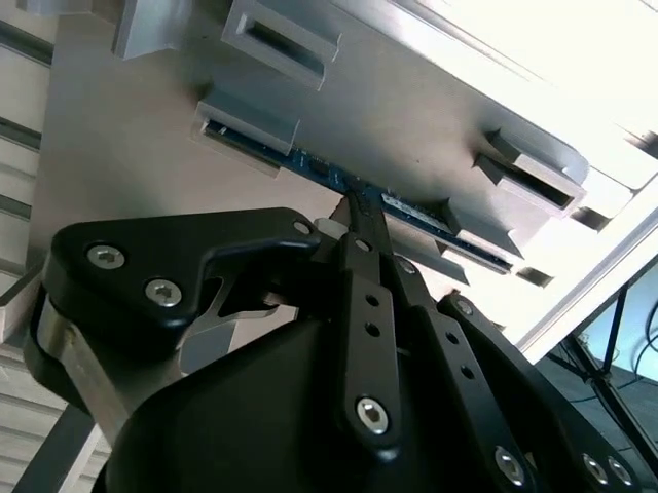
point (47, 97) depth value: 16.1 cm
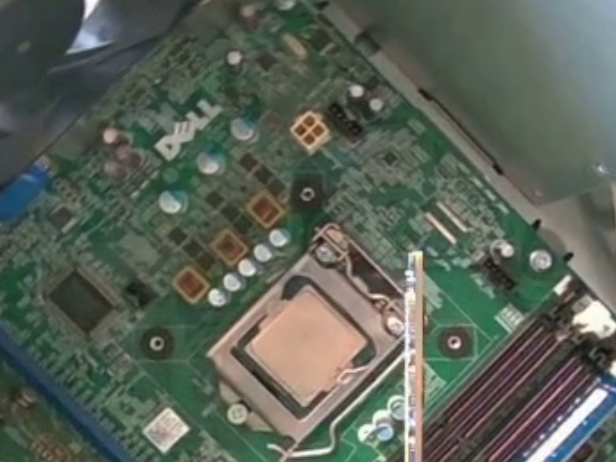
point (307, 24) depth value: 26.3 cm
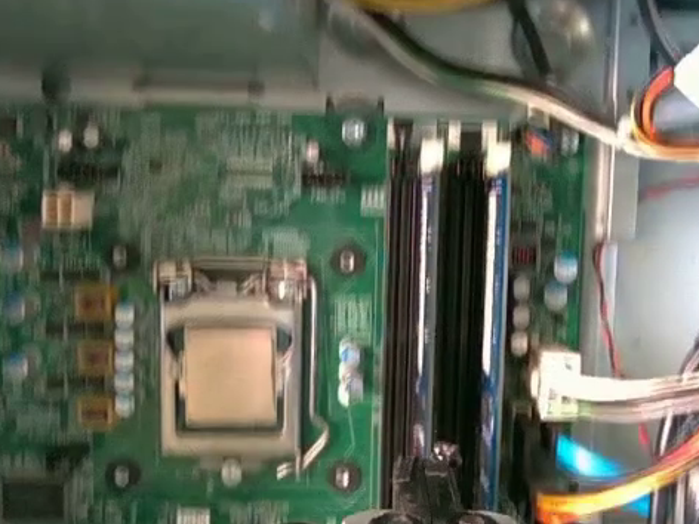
point (530, 410) depth value: 19.4 cm
